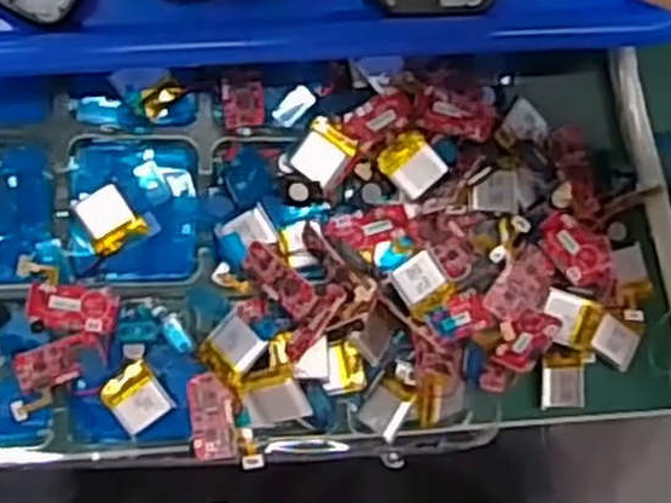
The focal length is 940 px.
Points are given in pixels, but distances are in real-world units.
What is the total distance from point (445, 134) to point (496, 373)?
0.282 feet

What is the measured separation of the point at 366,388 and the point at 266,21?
0.136m

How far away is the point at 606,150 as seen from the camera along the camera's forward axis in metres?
0.372

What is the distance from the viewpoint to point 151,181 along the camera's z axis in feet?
1.064

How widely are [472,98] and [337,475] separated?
0.672 ft

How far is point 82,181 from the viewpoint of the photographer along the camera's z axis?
320mm

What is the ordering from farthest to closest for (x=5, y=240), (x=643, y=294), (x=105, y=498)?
(x=105, y=498) > (x=643, y=294) > (x=5, y=240)

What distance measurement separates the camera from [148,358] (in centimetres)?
32.4

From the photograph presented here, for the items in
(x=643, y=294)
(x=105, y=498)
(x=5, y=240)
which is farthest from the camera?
(x=105, y=498)

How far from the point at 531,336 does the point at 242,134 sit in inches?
4.93

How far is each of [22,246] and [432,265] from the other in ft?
0.469

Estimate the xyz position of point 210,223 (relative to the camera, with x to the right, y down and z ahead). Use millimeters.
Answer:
(-44, -10, 330)

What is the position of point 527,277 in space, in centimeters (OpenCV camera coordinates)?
(6.9, 0.9, 34.0)

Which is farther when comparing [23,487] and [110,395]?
[23,487]

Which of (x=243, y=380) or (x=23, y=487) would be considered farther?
(x=23, y=487)

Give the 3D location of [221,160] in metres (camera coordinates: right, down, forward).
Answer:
(-0.040, -0.032, 0.330)

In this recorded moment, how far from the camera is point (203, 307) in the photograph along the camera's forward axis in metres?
0.326

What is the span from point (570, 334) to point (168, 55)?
6.94 inches

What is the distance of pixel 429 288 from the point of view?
335 millimetres

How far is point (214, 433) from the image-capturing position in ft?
1.045

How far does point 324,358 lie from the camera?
0.333 metres

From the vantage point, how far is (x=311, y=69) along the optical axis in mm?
337
